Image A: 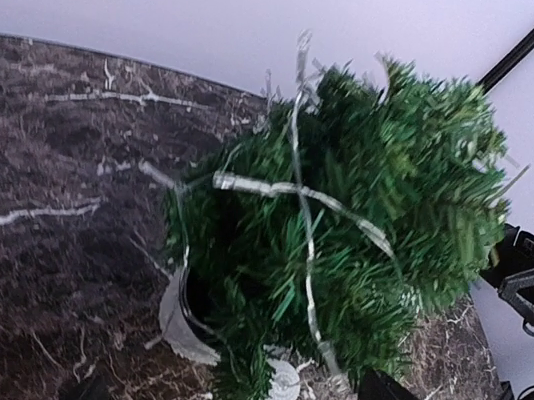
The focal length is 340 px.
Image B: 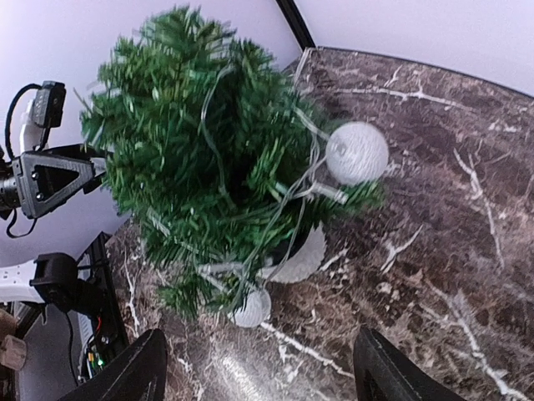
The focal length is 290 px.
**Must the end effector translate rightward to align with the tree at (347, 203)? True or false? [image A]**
true

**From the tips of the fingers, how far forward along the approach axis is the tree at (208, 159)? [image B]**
Something like 10.4 centimetres.

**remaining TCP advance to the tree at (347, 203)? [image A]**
That'd be 6.1 centimetres.

